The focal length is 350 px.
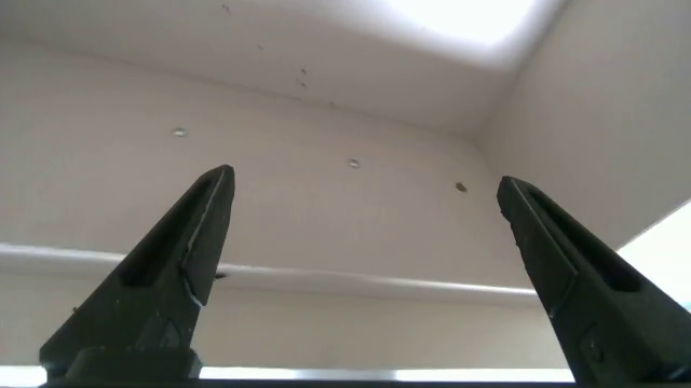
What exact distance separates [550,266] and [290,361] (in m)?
0.11

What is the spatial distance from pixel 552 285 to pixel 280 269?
0.11 m

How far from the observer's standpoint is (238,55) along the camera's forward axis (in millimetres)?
238

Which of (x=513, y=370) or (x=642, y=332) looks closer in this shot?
(x=642, y=332)

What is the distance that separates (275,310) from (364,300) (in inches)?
1.77

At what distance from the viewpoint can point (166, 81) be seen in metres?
0.23

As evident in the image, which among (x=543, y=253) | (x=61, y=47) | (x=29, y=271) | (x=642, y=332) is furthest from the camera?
(x=61, y=47)

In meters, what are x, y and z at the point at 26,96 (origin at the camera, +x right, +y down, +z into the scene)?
(-0.168, -0.051, 0.186)

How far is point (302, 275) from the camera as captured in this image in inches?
6.50

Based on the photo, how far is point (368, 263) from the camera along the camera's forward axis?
178mm

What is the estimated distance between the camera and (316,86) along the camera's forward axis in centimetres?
25.9

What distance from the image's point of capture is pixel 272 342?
0.15 metres

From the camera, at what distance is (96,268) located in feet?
0.48

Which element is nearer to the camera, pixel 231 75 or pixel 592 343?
pixel 592 343

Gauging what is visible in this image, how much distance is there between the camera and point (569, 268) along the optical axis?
8.9cm

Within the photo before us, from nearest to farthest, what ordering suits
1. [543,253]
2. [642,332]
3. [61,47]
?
[642,332] < [543,253] < [61,47]

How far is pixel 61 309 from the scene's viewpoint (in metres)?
0.14

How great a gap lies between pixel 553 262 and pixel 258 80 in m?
0.22

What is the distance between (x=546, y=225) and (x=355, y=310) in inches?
4.01

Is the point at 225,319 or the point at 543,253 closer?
the point at 543,253

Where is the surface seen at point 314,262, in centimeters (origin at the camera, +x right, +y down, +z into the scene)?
(-1.4, 3.3, 16.9)

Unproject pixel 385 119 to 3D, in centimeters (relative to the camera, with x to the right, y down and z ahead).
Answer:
(3.3, -5.8, 27.9)
